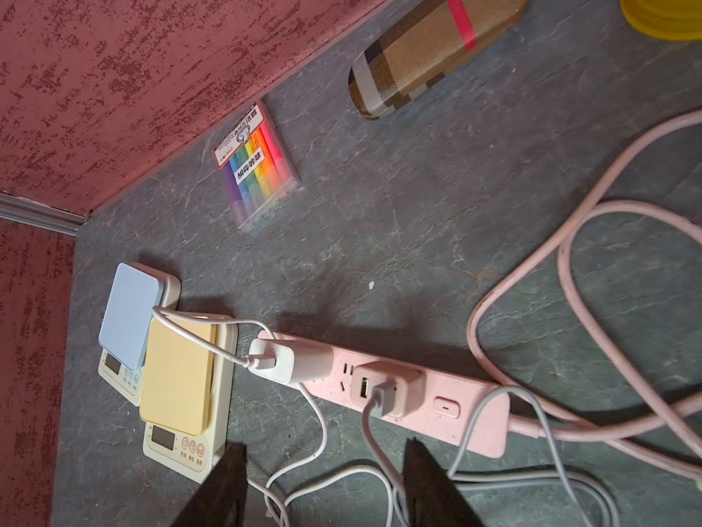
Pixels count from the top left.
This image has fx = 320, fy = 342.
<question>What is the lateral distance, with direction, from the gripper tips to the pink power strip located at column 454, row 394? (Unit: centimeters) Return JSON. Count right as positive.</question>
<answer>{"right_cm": 9.5}</answer>
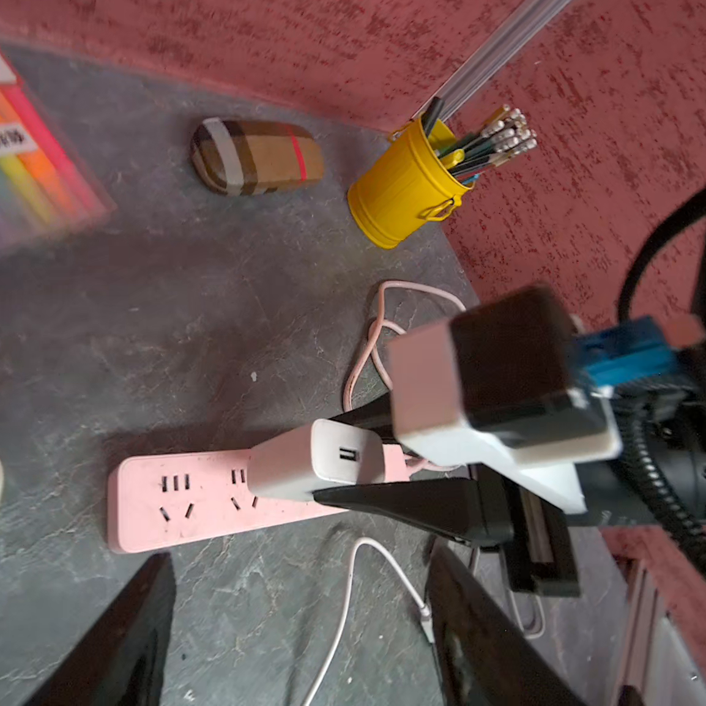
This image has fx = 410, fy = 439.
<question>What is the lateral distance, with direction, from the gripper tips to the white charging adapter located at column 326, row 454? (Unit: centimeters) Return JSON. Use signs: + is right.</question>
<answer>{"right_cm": 1.2}</answer>
